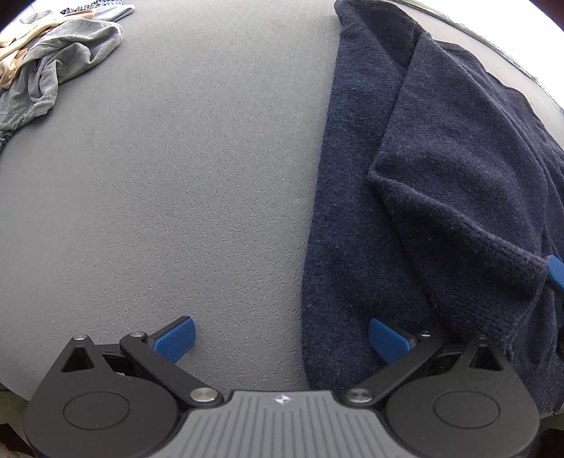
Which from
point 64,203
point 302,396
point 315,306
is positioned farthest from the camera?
point 64,203

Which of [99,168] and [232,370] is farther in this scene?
[99,168]

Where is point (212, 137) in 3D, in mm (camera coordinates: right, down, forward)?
(-51, -90, 180)

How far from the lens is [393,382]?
65 millimetres

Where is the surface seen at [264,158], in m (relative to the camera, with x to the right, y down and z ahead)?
(-0.011, -0.070, 0.177)

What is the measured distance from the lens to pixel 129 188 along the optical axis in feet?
0.55

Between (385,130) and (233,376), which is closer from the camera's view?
(233,376)

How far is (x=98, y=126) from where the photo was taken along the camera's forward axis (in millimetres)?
182

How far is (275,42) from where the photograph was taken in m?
0.22

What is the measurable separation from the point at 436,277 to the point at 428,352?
64 millimetres

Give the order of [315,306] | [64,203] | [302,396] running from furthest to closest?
[64,203] → [315,306] → [302,396]

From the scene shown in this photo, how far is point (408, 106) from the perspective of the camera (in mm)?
168

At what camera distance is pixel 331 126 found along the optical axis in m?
0.17

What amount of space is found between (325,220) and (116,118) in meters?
0.21

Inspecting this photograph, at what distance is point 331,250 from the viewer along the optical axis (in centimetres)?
14.6

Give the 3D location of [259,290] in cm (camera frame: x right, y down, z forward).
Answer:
(-1.2, 2.0, 15.5)

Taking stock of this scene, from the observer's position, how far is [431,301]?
0.429ft

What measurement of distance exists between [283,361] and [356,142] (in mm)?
153

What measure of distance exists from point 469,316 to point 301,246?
0.354 ft

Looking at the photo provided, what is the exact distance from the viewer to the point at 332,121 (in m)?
0.17

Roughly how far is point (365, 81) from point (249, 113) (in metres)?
0.10

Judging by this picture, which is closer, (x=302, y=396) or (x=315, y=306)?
(x=302, y=396)

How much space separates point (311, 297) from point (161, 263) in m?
0.10
